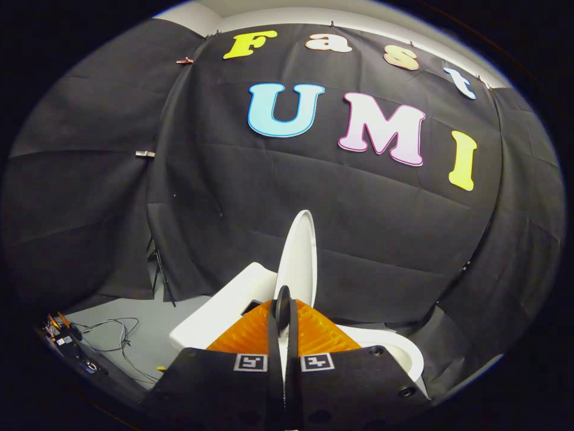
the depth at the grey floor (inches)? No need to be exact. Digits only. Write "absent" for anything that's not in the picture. 38
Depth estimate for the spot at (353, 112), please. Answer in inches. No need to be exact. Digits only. 27
